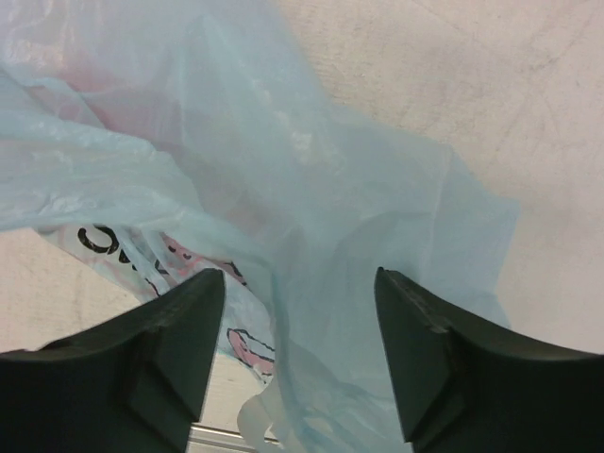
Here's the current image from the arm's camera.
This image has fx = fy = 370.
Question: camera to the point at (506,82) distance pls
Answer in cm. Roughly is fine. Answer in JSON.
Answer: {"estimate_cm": 27}

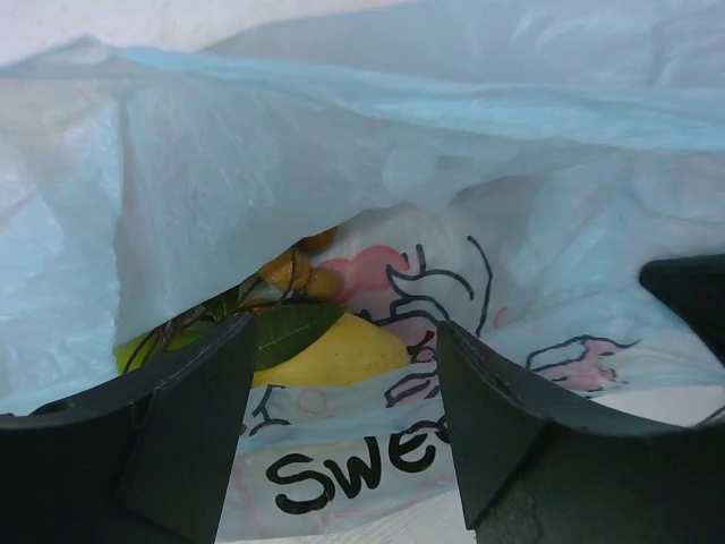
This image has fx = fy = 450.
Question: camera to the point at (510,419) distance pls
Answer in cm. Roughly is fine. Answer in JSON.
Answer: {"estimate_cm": 8}

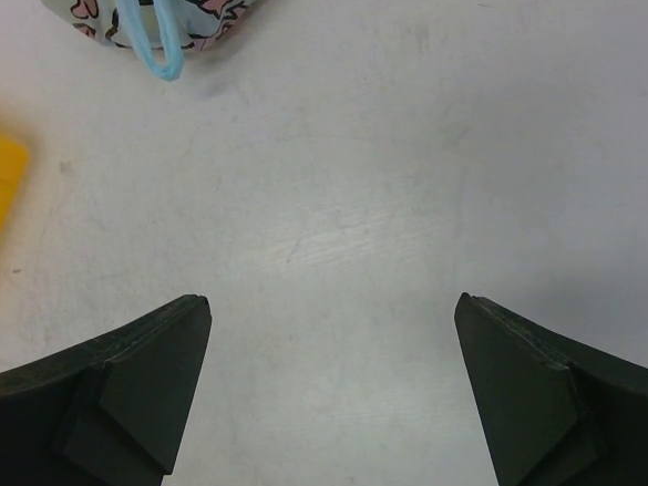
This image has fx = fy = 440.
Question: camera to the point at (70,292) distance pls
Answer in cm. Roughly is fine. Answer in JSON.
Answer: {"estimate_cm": 46}

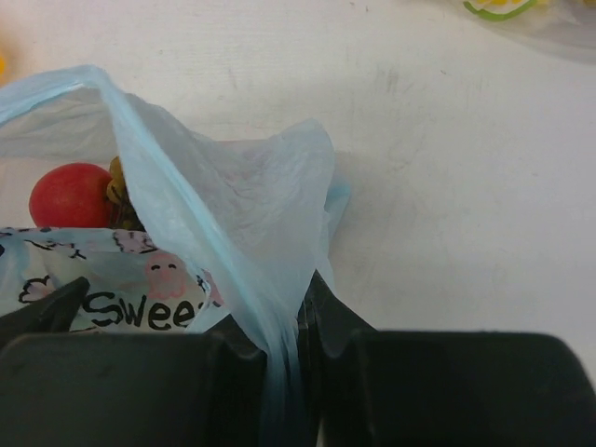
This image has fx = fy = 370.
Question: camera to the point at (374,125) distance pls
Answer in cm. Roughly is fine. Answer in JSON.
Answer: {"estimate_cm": 38}

